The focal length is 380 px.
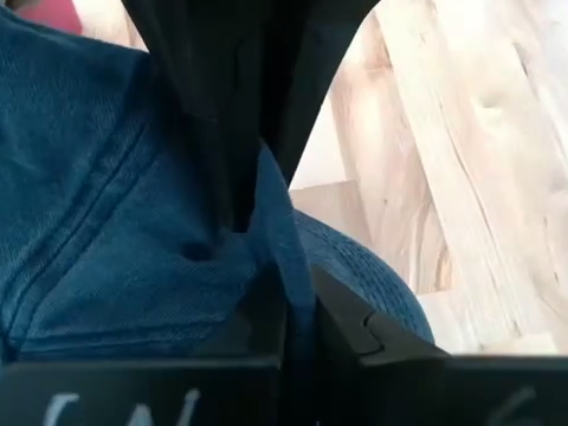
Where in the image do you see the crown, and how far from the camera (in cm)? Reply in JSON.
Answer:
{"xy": [262, 237], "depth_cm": 10.3}

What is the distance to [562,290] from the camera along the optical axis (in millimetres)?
249

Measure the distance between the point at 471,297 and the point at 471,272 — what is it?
1.5 cm

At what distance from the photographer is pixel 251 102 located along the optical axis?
0.293 feet

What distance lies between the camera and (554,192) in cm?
26.5

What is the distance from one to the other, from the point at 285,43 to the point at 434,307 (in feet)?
0.66

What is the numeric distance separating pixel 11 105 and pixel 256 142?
6.9 cm

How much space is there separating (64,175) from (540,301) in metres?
0.27

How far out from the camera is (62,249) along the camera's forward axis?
0.11 meters

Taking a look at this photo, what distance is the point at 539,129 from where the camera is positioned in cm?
27.7

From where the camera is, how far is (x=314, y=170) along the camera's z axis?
0.26 metres

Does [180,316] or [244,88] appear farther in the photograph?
[180,316]

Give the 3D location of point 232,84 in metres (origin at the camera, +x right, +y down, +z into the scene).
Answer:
(-0.012, -0.028, 0.085)

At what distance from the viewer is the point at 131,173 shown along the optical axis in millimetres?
106

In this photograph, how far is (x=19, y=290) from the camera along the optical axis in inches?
4.15

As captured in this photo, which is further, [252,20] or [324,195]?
[324,195]

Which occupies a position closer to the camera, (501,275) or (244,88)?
(244,88)

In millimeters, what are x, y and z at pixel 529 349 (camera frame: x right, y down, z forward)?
(147, 82, 238)
